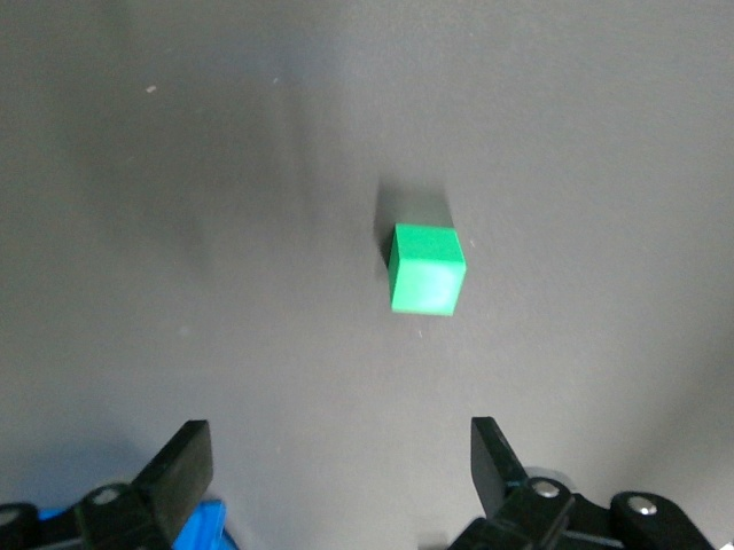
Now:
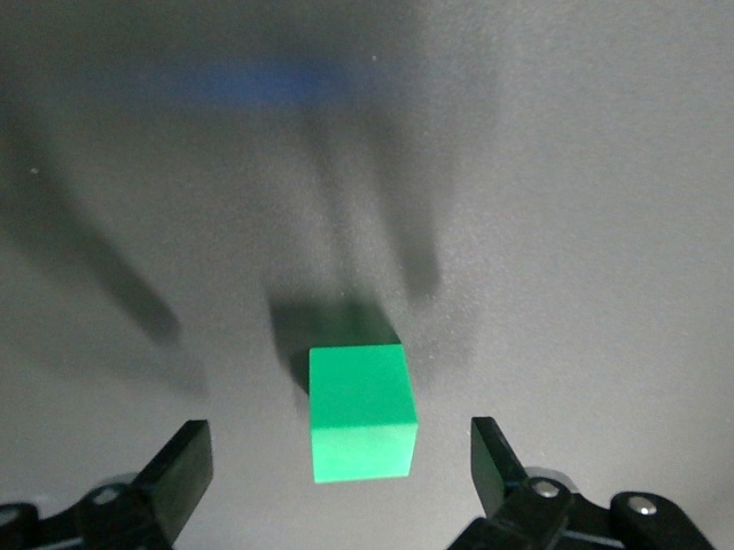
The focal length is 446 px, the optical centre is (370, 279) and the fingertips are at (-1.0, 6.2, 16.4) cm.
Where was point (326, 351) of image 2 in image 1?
[406, 226]
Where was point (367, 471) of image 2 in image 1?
[427, 305]
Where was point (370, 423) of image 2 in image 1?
[436, 259]
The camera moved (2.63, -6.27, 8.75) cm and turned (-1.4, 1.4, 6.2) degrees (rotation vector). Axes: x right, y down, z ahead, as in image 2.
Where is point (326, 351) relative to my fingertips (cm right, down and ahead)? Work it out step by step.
In image 1: (406, 226)
Lens distortion: small
With the camera's turn undone = (406, 226) rotated by (1.4, -1.4, -6.2) degrees = (389, 212)
Parallax in y = 212 - 351 = -139 px
Pixels from centre = 212 - 279 = -67 px
Depth = (focal length · move down - pixels from centre · move ahead) / parallax = (446 · (-6.27) - (-67) · 8.75) / (-139) = (-2796.42 - (-586.25)) / (-139) = -2210.17 / (-139) = 15.9 cm
Right of the camera = (x - centre x) · depth / focal length = (326 - 370) · 15.9 / 446 = -1.6 cm
Down from the camera = (y - centre y) · depth / focal length = (351 - 279) · 15.9 / 446 = 2.6 cm
From the fingertips = (right, down, depth) - fingertips = (-1.6, 2.6, 15.9) - (-1.0, 6.2, 16.4) = (-0.6, -3.6, -0.5) cm
Between the fingers? no
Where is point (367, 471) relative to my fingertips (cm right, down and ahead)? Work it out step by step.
In image 1: (427, 305)
Lens distortion: small
With the camera's turn undone = (427, 305) rotated by (1.4, -1.4, -6.2) degrees = (418, 288)
Parallax in y = 288 - 471 = -183 px
Pixels from centre = 288 - 279 = 9 px
Depth = (focal length · move down - pixels from centre · move ahead) / parallax = (446 · (-6.27) - 9 · 8.75) / (-183) = (-2796.42 - 78.75) / (-183) = -2875.17 / (-183) = 15.7 cm
Right of the camera = (x - centre x) · depth / focal length = (367 - 370) · 15.7 / 446 = -0.1 cm
Down from the camera = (y - centre y) · depth / focal length = (471 - 279) · 15.7 / 446 = 6.8 cm
From the fingertips = (right, down, depth) - fingertips = (-0.1, 6.8, 15.7) - (-1.0, 6.2, 16.4) = (0.9, 0.6, -0.7) cm
Between the fingers? yes
